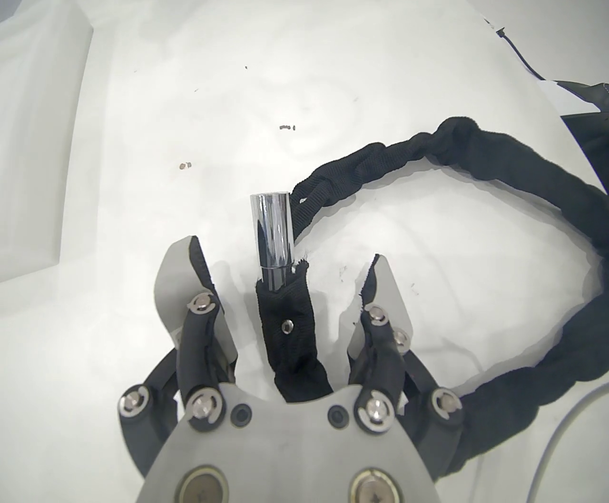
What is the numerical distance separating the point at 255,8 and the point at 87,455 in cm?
38.8

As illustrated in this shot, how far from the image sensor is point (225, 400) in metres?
0.061

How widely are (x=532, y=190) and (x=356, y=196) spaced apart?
0.102m

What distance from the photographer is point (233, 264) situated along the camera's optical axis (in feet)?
0.471

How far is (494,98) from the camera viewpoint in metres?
0.159

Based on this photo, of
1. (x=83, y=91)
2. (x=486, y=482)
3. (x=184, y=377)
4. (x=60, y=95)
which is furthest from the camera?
(x=83, y=91)

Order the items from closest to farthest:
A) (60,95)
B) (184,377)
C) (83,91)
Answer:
1. (184,377)
2. (60,95)
3. (83,91)

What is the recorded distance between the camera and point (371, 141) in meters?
0.158

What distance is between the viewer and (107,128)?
18.7 centimetres

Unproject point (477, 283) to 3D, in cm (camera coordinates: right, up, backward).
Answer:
(10.7, -1.6, -12.6)

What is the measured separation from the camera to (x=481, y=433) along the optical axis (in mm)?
89

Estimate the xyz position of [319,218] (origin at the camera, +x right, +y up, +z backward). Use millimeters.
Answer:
(18, 24, -146)

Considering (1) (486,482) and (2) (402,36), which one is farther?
(2) (402,36)

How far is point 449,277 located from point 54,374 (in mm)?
254

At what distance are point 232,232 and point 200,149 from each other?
0.246ft

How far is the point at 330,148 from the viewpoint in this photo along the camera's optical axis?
0.524ft

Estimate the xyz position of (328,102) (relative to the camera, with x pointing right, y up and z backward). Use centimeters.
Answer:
(2.8, 11.7, -17.1)

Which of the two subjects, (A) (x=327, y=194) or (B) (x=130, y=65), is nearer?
(A) (x=327, y=194)

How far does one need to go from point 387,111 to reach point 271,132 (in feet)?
0.286

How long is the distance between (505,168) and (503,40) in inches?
6.54

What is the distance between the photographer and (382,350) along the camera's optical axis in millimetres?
73

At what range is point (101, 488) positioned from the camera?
11.4 centimetres
